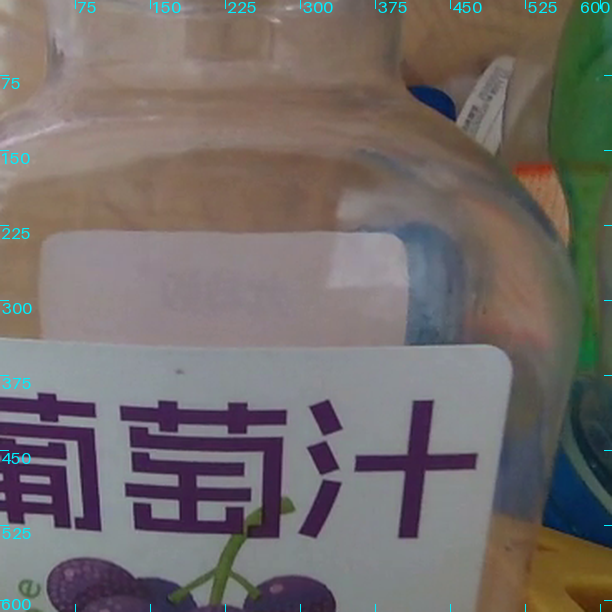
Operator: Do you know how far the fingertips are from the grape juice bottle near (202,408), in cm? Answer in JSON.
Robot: {"estimate_cm": 4.6}
